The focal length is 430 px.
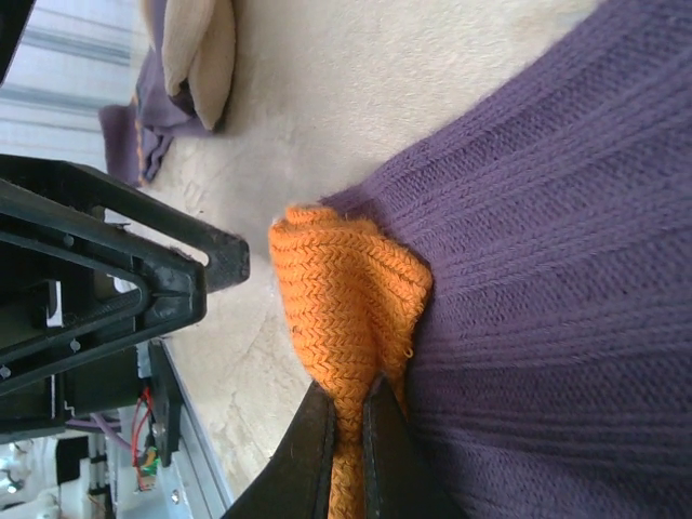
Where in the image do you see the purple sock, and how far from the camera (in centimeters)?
[541, 271], 7.1 centimeters

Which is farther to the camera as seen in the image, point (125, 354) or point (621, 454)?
point (125, 354)

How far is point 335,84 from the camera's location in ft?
0.425

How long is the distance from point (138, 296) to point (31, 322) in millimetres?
52

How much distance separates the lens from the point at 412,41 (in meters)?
0.101

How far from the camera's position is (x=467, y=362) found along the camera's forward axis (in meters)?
0.083

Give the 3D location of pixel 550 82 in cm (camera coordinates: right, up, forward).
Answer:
(3.5, 3.0, 7.2)

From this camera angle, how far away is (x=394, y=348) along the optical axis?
0.089 meters

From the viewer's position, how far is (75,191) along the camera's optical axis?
5.71 inches

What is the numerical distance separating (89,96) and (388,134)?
59.3 centimetres

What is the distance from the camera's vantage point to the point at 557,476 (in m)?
0.068

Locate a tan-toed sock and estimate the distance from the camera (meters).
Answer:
(200, 55), 0.185 meters

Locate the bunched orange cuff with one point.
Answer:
[346, 304]

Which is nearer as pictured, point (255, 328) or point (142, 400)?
point (255, 328)

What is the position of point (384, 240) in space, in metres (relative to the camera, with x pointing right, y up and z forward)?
(0.009, 0.003, 0.090)

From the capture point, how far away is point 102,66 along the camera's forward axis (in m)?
0.554

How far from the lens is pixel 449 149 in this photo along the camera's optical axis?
89 mm

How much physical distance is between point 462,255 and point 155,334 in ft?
0.254

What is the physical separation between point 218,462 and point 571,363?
0.226 metres

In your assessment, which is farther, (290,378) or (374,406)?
(290,378)
